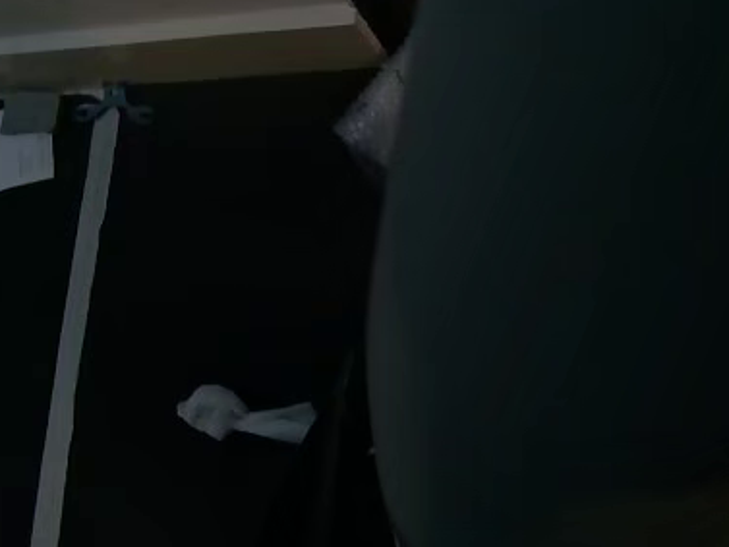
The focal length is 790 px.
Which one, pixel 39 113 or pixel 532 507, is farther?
pixel 39 113

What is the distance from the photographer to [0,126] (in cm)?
89.0

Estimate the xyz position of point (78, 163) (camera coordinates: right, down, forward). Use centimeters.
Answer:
(-30.0, -11.6, 84.9)

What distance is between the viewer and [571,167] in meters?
0.054

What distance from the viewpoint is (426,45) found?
61mm

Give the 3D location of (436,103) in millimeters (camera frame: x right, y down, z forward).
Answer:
(5, -13, 60)

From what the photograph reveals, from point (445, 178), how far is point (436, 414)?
2.0 cm

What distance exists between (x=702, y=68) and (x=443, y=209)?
0.021 metres

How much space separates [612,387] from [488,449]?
0.038 ft

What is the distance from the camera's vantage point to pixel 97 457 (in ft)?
2.567

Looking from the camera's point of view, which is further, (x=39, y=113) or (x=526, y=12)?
(x=39, y=113)

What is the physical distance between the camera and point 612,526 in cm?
6.3

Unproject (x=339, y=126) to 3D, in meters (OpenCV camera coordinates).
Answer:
(-0.023, -0.136, 0.724)

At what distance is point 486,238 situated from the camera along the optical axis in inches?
2.31

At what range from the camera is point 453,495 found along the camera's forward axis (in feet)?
0.217

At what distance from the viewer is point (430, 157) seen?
61 mm

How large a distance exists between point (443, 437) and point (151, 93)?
2.701ft

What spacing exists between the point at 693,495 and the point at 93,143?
0.858 m

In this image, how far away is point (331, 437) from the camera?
0.240ft

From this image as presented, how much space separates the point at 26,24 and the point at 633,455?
0.832 m
